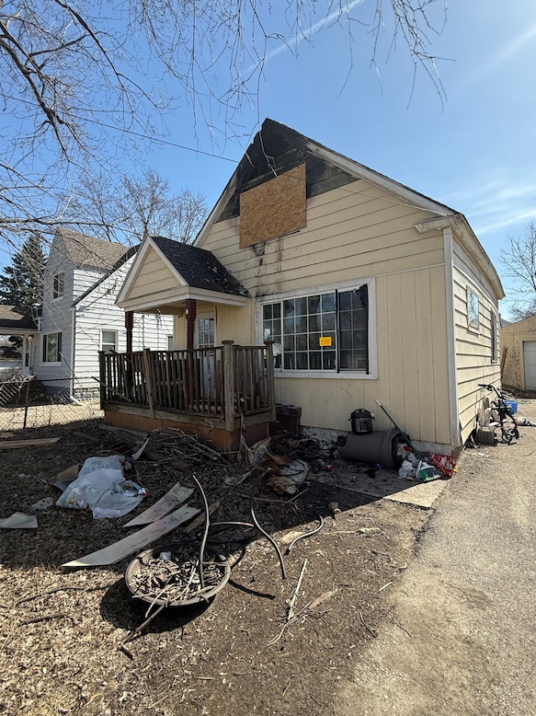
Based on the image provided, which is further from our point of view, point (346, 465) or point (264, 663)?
point (346, 465)

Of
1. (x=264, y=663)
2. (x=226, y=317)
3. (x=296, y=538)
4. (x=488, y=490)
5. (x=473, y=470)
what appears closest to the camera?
(x=264, y=663)

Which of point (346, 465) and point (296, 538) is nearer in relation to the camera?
point (296, 538)

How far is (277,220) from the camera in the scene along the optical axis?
7432 millimetres

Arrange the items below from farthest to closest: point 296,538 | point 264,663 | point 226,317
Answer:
point 226,317 > point 296,538 > point 264,663

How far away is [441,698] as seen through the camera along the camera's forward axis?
1795 millimetres

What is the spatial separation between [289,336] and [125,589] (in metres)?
5.25

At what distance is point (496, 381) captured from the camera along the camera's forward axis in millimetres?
10772

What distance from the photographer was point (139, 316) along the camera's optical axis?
15.8 m

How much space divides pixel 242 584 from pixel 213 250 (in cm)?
766

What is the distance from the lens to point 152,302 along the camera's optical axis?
7.69 m

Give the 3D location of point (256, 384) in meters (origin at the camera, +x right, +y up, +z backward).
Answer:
(-0.21, -0.43, -6.05)

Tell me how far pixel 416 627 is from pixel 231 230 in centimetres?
801

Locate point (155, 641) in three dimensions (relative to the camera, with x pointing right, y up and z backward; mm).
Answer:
(-672, -1690, -2175)

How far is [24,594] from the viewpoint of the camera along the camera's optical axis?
2.62 meters

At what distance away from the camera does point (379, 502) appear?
4271 millimetres

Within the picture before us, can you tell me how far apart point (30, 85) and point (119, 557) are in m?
5.75

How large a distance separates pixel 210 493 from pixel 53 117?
5.46 meters

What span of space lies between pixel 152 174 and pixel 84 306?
7.86 metres

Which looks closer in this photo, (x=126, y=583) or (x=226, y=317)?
(x=126, y=583)

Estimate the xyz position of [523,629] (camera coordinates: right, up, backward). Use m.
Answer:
(1.60, -1.68, -2.26)

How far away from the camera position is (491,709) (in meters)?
1.74

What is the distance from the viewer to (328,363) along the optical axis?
21.6 ft
